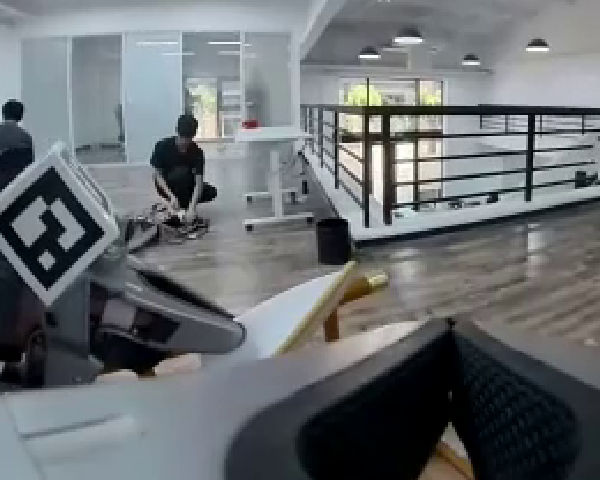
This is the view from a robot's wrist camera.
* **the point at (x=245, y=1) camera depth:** 547 cm
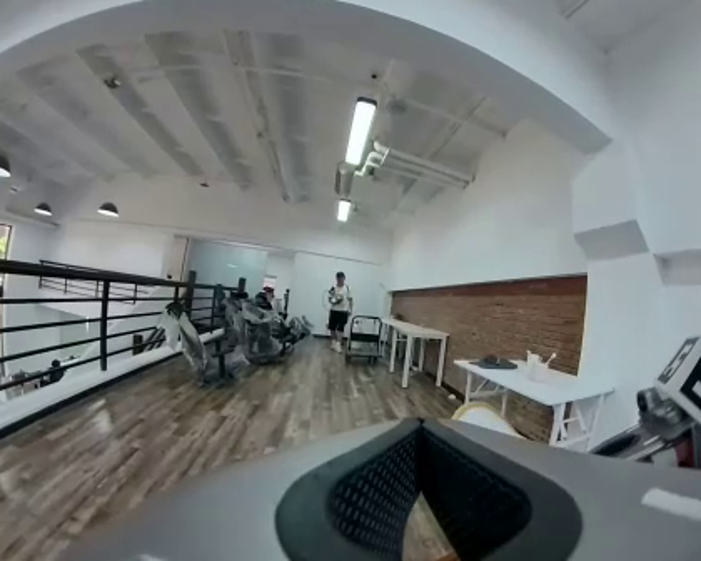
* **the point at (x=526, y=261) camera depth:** 174 cm
